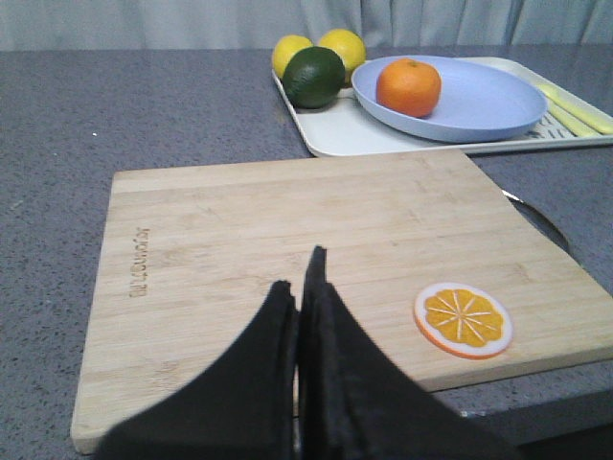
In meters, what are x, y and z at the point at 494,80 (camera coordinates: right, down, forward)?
(0.250, -0.171, 0.630)

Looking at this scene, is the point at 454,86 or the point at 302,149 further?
the point at 454,86

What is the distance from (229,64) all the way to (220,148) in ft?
0.838

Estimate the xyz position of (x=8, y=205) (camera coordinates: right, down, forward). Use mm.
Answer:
(-245, -3, 387)

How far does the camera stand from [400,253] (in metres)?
0.339

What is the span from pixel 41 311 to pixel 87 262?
4.9 cm

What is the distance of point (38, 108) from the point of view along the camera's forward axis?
541mm

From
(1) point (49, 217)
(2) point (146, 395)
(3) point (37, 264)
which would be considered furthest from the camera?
(1) point (49, 217)

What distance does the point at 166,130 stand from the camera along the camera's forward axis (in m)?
0.512

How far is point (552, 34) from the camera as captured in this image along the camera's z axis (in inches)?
33.78

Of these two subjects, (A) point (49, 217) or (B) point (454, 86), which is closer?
(A) point (49, 217)

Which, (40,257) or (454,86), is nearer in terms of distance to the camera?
(40,257)

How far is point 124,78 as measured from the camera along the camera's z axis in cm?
63.0

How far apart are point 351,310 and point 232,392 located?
228mm

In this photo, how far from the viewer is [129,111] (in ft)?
1.791

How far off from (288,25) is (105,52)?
0.282m

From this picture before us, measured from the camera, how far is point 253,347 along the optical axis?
86 millimetres

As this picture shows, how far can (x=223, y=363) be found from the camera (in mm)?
80

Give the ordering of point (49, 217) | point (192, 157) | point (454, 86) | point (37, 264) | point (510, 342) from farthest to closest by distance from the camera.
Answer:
point (454, 86), point (192, 157), point (49, 217), point (37, 264), point (510, 342)

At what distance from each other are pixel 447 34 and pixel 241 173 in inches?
22.38

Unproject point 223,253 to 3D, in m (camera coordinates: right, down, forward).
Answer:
(-0.058, 0.031, 0.328)

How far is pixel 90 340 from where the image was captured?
0.859 ft

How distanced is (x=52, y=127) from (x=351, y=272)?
0.375 metres
